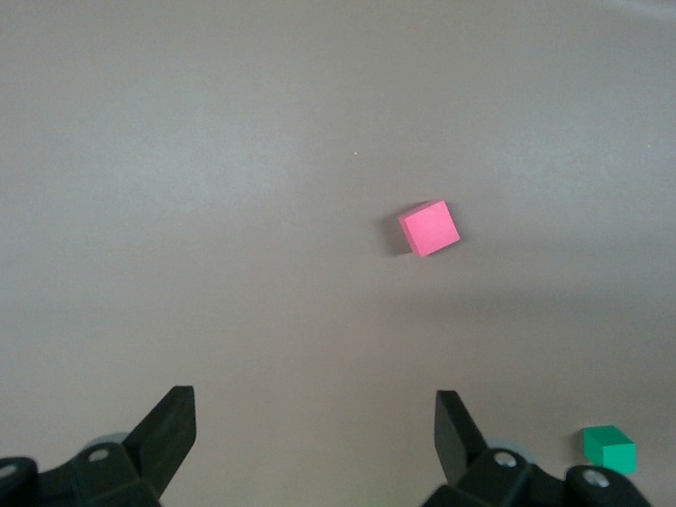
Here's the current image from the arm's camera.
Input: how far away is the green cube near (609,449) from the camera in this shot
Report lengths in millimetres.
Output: Looking through the camera, the green cube near (609,449) is about 614 mm away.
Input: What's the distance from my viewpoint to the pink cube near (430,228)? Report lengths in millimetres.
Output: The range from the camera to the pink cube near (430,228) is 556 mm.
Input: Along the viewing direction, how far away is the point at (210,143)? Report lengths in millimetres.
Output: Measured from the camera, the point at (210,143) is 595 mm away.
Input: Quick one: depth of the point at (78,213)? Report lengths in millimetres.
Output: The camera is separated from the point at (78,213) by 607 mm.
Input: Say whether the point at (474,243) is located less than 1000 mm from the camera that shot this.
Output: yes
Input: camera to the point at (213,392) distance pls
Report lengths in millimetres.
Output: The z-distance from the camera to the point at (213,392) is 649 mm.
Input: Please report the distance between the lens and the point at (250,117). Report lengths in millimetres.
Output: The distance from the camera to the point at (250,117) is 591 mm.
